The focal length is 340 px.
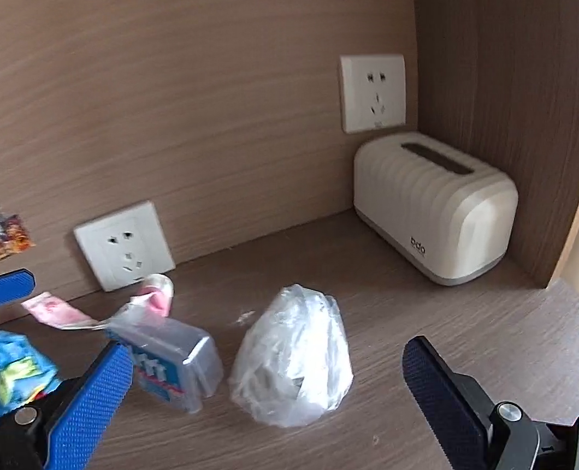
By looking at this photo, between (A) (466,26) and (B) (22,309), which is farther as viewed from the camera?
(B) (22,309)

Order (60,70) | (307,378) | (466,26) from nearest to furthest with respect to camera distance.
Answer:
(307,378) → (60,70) → (466,26)

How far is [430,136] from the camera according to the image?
0.372 meters

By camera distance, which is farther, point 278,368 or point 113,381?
point 278,368

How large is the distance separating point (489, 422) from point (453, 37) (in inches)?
14.07

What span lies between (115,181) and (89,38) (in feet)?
0.455

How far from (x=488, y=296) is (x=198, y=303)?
274 millimetres

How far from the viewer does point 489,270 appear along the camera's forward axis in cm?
29.6

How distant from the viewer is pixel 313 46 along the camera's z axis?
0.293 m

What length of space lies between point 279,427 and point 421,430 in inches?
3.76

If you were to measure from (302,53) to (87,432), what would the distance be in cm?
33.0

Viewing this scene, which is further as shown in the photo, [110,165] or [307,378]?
[110,165]

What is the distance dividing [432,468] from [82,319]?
1.029 feet

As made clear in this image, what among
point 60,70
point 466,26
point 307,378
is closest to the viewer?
point 307,378

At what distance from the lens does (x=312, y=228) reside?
1.267 ft

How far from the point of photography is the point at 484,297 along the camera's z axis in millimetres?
270

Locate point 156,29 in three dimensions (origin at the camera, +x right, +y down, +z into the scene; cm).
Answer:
(-11.0, -17.8, 23.2)

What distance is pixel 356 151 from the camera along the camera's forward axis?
1.219 ft

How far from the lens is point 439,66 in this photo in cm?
31.6

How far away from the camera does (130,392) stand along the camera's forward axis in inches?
8.79

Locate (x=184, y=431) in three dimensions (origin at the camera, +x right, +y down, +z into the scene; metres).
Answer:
(-0.071, 0.136, 0.196)

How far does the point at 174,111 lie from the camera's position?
0.276 metres

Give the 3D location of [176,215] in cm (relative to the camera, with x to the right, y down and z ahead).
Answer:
(-11.4, -2.1, 32.7)
